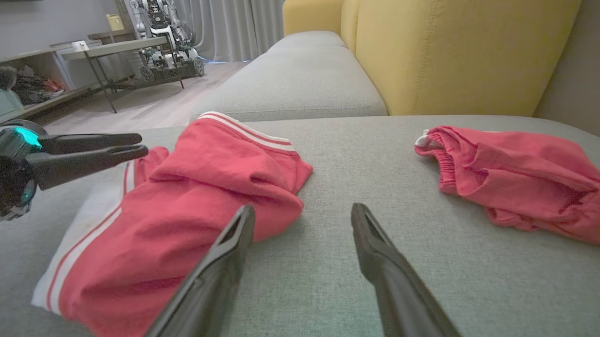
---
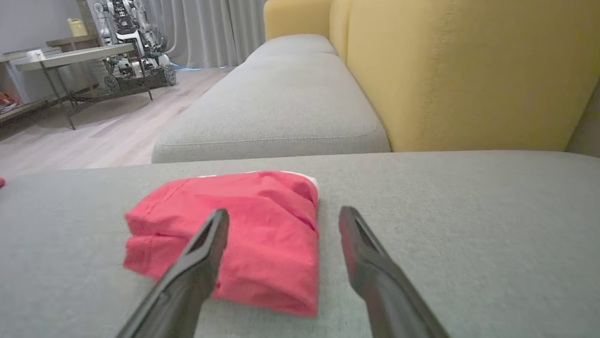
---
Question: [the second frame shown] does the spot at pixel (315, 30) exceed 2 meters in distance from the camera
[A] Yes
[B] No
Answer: [A]

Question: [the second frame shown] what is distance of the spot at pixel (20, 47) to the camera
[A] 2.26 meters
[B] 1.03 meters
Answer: [A]

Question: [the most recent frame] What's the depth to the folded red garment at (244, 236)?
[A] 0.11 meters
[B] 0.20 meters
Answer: [B]

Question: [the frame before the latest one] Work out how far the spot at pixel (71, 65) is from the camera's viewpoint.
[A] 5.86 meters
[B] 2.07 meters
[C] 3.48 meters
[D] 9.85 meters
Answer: [B]

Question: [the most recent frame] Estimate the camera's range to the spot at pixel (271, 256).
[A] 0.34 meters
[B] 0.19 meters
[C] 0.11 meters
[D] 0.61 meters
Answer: [B]

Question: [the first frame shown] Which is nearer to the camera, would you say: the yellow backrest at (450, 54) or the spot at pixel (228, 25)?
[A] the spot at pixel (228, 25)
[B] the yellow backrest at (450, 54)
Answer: [B]

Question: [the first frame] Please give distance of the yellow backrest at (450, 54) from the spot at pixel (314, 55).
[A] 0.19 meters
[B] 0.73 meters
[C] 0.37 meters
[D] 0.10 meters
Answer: [B]

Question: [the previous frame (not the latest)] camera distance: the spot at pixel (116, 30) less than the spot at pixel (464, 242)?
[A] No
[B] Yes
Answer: [A]

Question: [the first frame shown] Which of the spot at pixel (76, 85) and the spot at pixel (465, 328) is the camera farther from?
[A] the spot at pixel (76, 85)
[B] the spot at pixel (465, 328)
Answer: [A]

